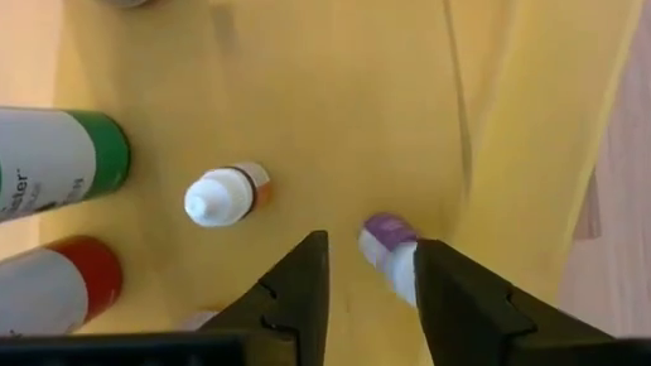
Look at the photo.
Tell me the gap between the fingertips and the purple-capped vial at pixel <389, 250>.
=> approx 1.4 inches
